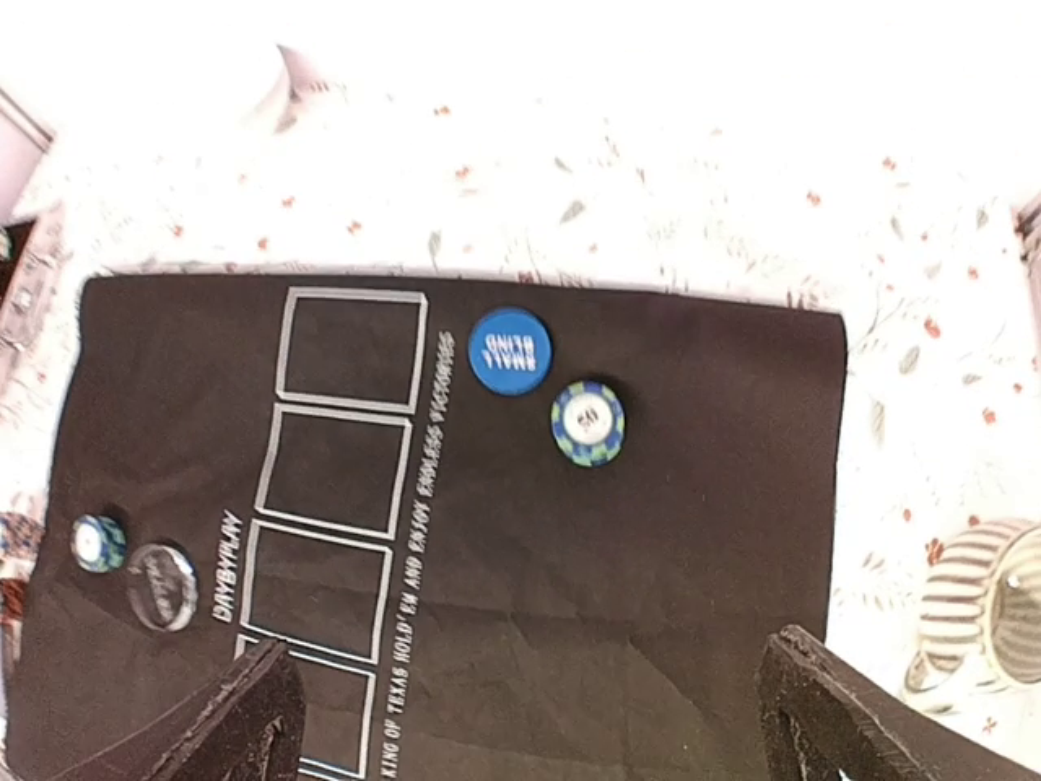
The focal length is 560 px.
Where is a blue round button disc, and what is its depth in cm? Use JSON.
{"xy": [509, 352], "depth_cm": 32.6}
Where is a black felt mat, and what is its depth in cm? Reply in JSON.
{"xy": [651, 619], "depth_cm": 28.0}
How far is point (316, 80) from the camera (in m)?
0.441
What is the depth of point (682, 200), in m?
0.361
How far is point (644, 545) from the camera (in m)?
0.292
